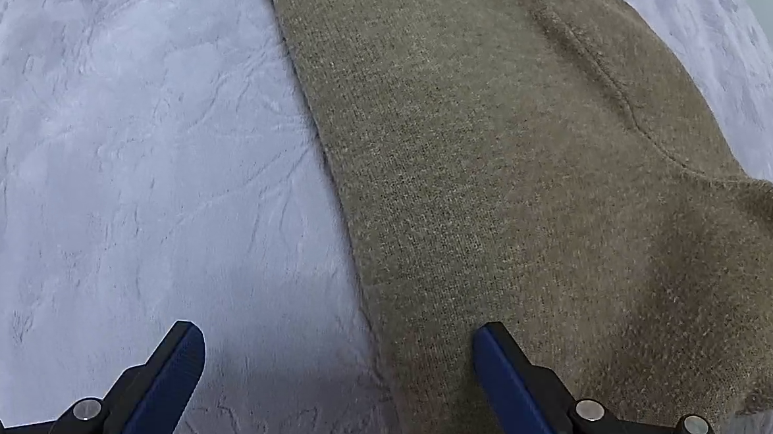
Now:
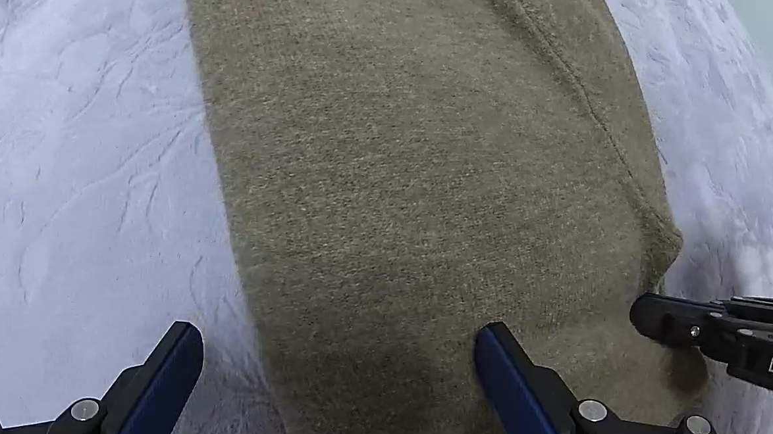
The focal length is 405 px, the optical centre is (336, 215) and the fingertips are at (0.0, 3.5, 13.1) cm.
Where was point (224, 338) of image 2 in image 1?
[359, 343]
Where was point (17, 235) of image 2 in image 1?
[131, 246]
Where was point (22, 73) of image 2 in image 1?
[119, 78]
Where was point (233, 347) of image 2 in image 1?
[366, 351]
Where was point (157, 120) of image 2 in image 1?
[283, 136]
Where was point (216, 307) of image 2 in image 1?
[352, 316]
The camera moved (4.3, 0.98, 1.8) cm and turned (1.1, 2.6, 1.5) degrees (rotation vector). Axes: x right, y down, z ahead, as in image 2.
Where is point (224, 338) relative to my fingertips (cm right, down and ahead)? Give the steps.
Same point in image 1: (359, 343)
Lens distortion: small
With the camera's turn undone = (359, 343) rotated by (-1.1, -2.6, -1.5) degrees = (344, 351)
Parallax in x = 344 − 224 = 120 px
Pixels from centre = 344 − 336 = 8 px
Depth = (focal length × move right − pixels from centre × move ahead) / parallax = (405 × 4.3 − 8 × 1.8) / 120 = (1741.5 − 14.4) / 120 = 1727.1 / 120 = 14.4 cm
Right of the camera ≈ -4.2 cm
Down from the camera ≈ 4.7 cm
Offset = (right, down, depth) − fingertips = (-4.2, 4.7, 14.4) − (0.0, 3.5, 13.1) = (-4.2, 1.2, 1.3) cm
Would the fingertips close on that exact spot? maybe
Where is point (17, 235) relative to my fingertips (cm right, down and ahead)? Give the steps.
Same point in image 1: (131, 246)
Lens distortion: too large to triangulate
Estimated depth ≈ 13.2 cm
Right of the camera ≈ -13.5 cm
Down from the camera ≈ 0.8 cm
Offset = (right, down, depth) − fingertips = (-13.5, 0.8, 13.2) − (0.0, 3.5, 13.1) = (-13.5, -2.7, 0.1) cm
Would the fingertips close on that exact spot? no
